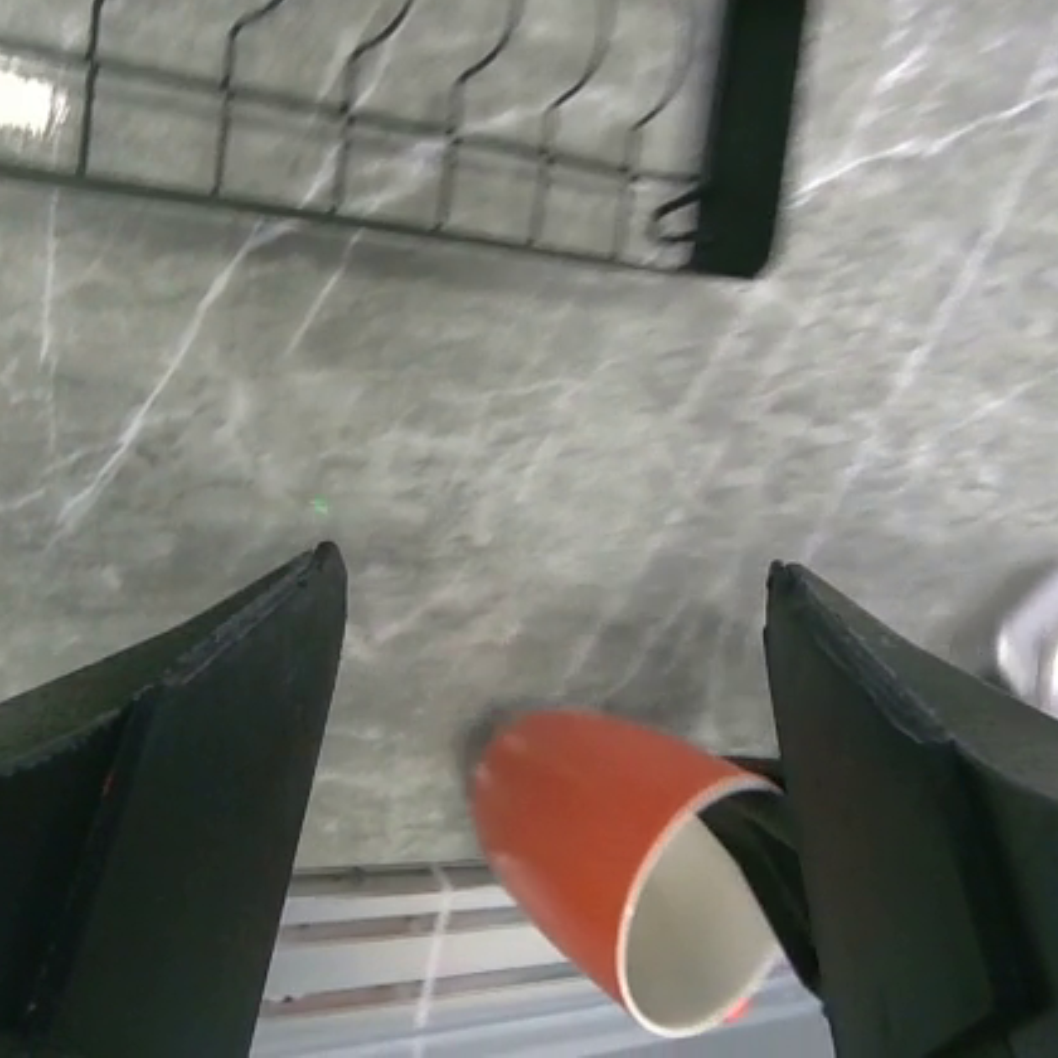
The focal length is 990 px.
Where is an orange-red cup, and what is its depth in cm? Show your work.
Pixel: (588, 799)
Edge pixels: (508, 726), (772, 964)
Apparent size = √((772 - 508)² + (964 - 726)²) = 355 px
True size ≈ 12.5 cm
Distance from the camera = focal length × true size / apparent size = 990 × 12.5 / 355 = 34.9 cm
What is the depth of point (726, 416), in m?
0.434
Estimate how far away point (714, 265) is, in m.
0.363
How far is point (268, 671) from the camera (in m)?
0.116
